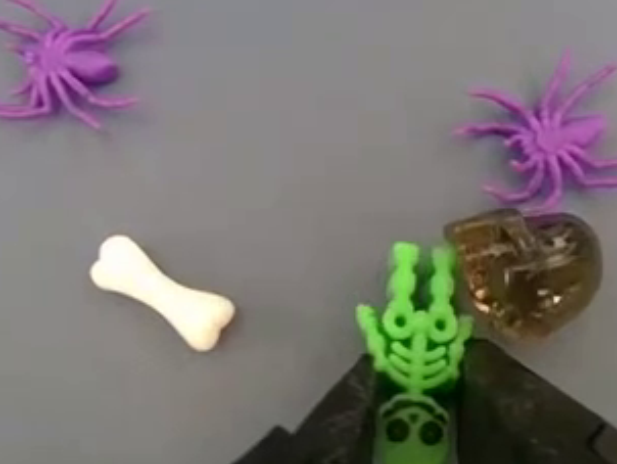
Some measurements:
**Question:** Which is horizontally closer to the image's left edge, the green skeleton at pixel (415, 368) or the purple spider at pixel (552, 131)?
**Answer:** the green skeleton

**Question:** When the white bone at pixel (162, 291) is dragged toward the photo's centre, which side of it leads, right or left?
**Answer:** right

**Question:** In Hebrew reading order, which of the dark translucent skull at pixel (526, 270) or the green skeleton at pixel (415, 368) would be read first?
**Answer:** the dark translucent skull

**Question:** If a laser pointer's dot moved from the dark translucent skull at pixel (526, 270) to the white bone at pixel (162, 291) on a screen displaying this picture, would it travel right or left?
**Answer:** left

